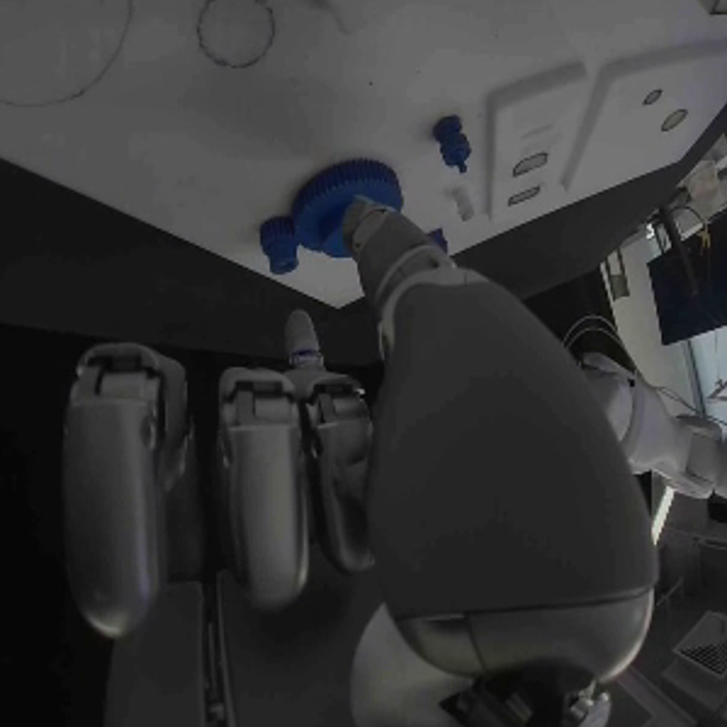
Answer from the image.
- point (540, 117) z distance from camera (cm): 13.0
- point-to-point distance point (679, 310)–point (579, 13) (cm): 153.9
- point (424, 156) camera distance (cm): 15.5
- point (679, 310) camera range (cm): 97.7
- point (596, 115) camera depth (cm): 13.2
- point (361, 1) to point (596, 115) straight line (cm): 15.1
